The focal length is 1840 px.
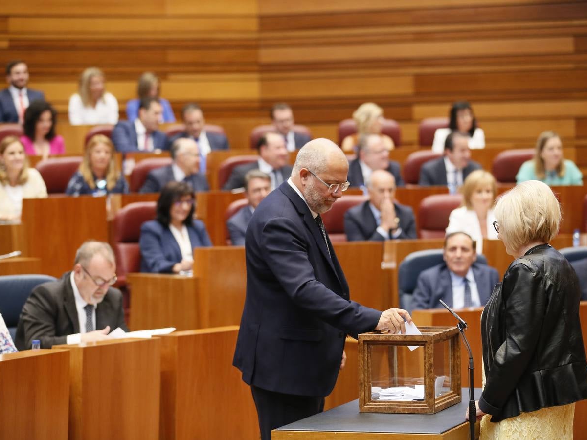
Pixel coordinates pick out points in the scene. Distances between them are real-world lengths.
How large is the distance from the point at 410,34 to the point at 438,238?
18.3 feet

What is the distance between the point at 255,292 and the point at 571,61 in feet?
33.9

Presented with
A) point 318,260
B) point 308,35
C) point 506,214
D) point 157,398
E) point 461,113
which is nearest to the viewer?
point 506,214

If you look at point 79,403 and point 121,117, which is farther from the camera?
point 121,117

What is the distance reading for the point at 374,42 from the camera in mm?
15205

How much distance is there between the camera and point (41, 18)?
15.2m

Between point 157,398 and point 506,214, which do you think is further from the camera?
point 157,398

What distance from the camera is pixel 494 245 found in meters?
8.17

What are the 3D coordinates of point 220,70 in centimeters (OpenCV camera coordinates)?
(-63, -128, 1574)

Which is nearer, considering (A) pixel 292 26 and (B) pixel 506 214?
(B) pixel 506 214

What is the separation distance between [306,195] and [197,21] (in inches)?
441

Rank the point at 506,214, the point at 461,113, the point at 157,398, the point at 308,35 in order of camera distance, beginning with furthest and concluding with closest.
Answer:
the point at 308,35
the point at 461,113
the point at 157,398
the point at 506,214

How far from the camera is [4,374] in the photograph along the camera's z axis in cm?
479

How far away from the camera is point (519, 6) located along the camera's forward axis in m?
14.5

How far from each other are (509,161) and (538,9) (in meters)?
2.87

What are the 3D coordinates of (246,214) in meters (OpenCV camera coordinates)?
(-0.23, -0.03, 9.07)

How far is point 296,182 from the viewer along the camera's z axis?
456cm

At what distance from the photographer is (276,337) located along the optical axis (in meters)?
4.41

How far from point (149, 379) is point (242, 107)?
10275 mm

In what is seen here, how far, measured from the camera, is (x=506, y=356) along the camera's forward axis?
3755 mm

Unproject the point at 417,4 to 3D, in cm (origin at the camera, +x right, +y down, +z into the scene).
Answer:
(100, -174, 1482)

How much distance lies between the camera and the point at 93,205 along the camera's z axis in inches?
354

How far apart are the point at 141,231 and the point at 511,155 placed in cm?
389
